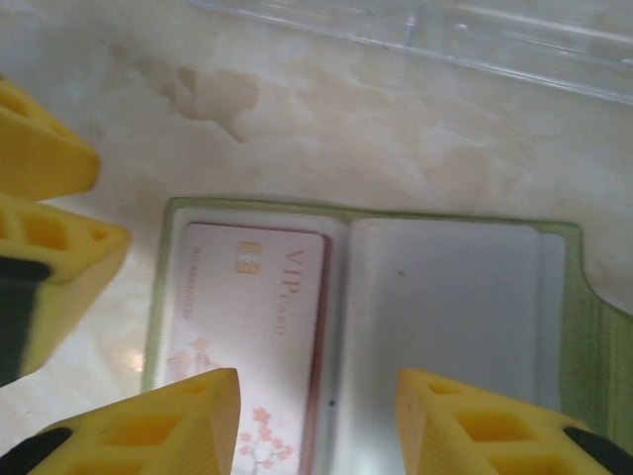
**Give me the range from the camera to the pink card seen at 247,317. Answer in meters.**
0.143

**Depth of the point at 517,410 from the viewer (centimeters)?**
7.0

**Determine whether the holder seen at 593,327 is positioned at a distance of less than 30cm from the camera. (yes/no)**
yes

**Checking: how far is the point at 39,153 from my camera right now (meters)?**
0.117

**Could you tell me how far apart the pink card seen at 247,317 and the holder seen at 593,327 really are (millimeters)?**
123

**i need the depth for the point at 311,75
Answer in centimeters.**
16.0

